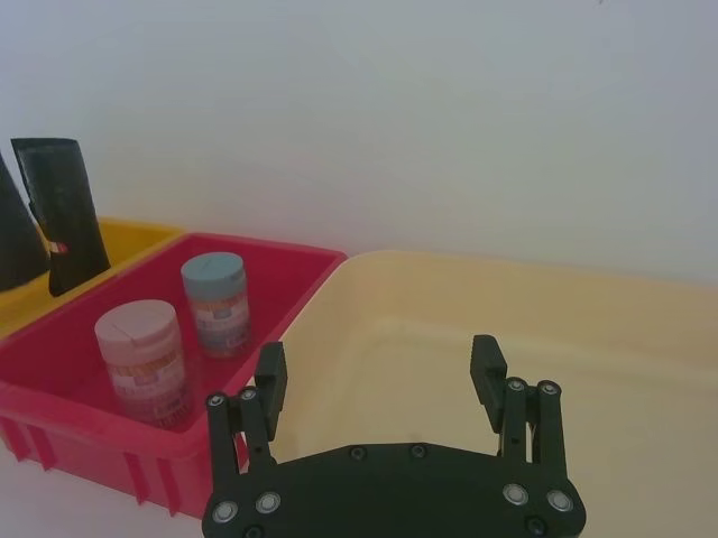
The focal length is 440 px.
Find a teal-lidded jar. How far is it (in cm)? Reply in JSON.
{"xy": [213, 277], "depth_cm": 34.3}
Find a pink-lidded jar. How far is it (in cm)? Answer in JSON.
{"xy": [138, 333], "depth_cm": 27.6}
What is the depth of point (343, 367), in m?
0.37
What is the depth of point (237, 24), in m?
0.39
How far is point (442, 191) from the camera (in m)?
0.40
